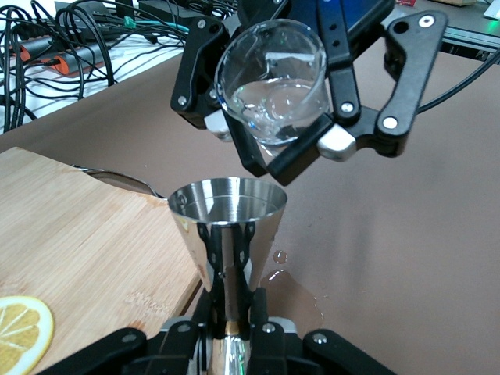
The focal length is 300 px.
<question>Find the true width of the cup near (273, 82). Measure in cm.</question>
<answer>5.3</answer>
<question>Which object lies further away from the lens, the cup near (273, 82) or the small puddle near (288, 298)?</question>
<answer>small puddle</answer>
